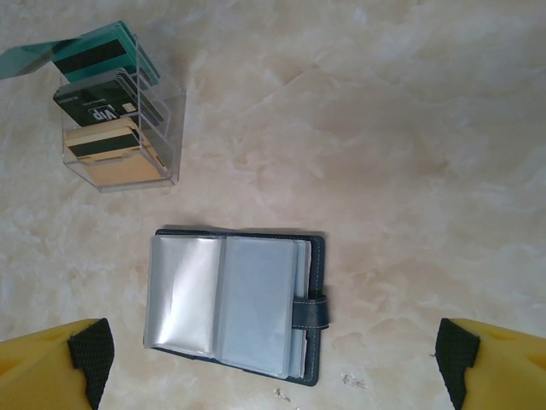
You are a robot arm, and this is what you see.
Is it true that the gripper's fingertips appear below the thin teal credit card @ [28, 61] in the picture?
Yes.
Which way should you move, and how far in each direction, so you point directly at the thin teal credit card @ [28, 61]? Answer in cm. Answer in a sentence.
To point right at the thin teal credit card @ [28, 61], I need to shift 19.4 cm left and 6.3 cm up.
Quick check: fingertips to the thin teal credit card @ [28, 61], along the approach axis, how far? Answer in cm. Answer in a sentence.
For the fingertips to be even with the thin teal credit card @ [28, 61], the arm must advance 22.0 cm.
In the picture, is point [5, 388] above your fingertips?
No.
